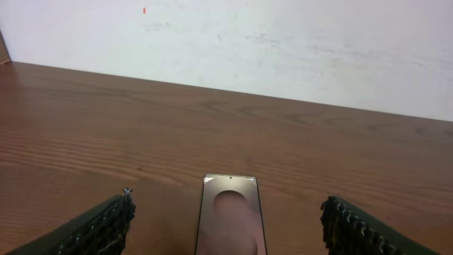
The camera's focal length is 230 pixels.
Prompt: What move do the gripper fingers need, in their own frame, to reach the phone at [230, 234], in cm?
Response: Your fingertips get to the phone at [230, 234] if you move the hand 0.3 cm right, 15.4 cm down and 11.3 cm forward.

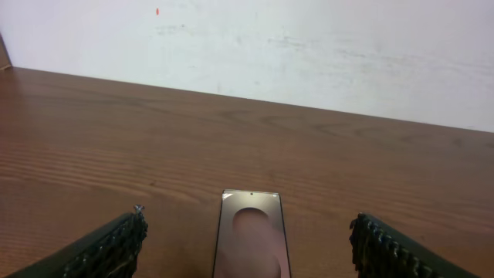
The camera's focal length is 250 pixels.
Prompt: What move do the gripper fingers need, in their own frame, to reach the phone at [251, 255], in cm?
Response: Your fingertips get to the phone at [251, 255] if you move the hand 0.3 cm right, 15.4 cm down and 11.3 cm forward.

